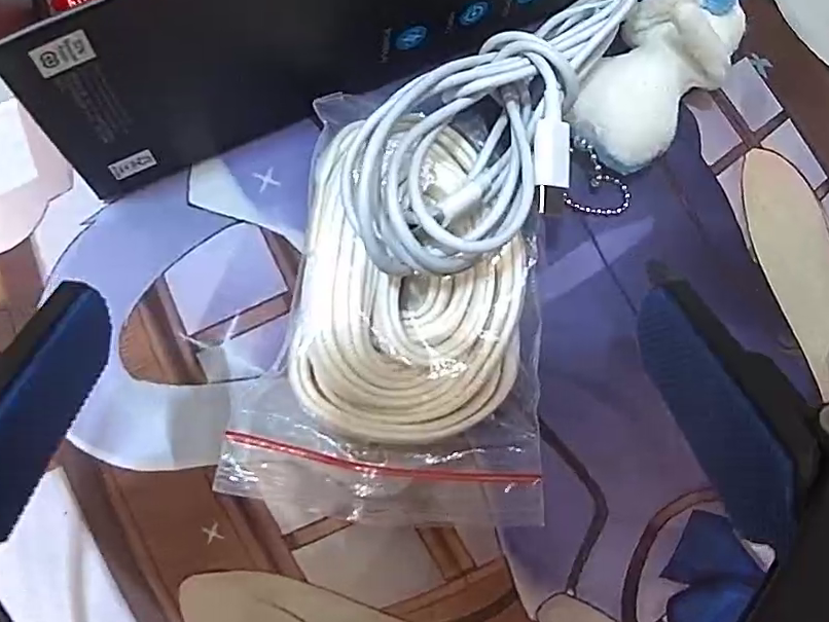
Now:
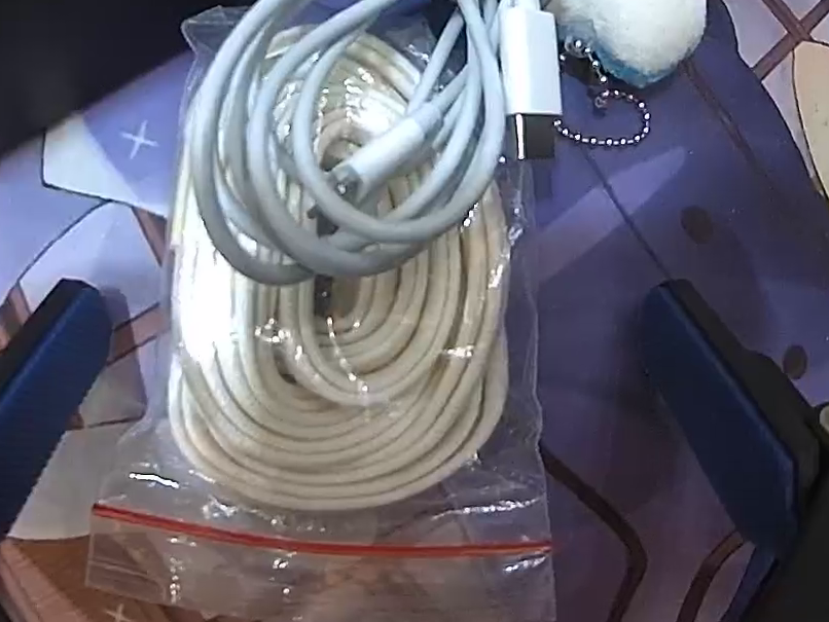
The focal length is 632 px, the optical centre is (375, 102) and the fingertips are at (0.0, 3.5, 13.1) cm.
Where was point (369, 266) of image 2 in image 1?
[450, 268]
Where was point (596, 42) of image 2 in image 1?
[595, 141]
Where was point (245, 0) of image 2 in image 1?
[357, 90]
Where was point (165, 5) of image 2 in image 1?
[292, 85]
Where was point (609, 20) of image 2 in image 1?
[605, 126]
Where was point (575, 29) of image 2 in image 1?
[582, 131]
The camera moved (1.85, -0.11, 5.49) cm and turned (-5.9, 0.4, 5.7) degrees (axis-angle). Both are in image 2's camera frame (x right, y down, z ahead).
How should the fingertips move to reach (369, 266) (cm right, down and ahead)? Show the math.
Same point in image 1: (450, 268)
Lens distortion: small
With the camera's turn undone = (450, 268) rotated by (5.9, -0.4, -5.7) degrees = (457, 192)
Shift in x = 457 - 369 = 88 px
Pixels from centre = 457 - 375 = 82 px
Depth = (focal length × move right - pixels from centre × move ahead) / shift = (632 × 1.85 - 82 × 5.49) / 88 = (1169.2 - 450.18) / 88 = 719.02 / 88 = 8.2 cm
Right of the camera = (x - centre x) × depth / focal length = (369 - 375) × 8.2 / 632 = -0.1 cm
Down from the camera = (y - centre y) × depth / focal length = (266 - 102) × 8.2 / 632 = 2.1 cm
From the fingertips = (right, down, depth) - fingertips = (-0.1, 2.1, 8.2) - (0.0, 3.5, 13.1) = (-0.1, -1.4, -4.9) cm
Is that point where the fingertips would close? no
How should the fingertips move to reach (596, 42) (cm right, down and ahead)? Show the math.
Same point in image 1: (595, 141)
Lens distortion: too large to triangulate
Depth by eye ≈ 12.1 cm
Right of the camera ≈ 4.4 cm
Down from the camera ≈ -1.2 cm
From the fingertips = (right, down, depth) - fingertips = (4.4, -1.2, 12.1) - (0.0, 3.5, 13.1) = (4.4, -4.7, -1.0) cm
Is that point where the fingertips would close? no
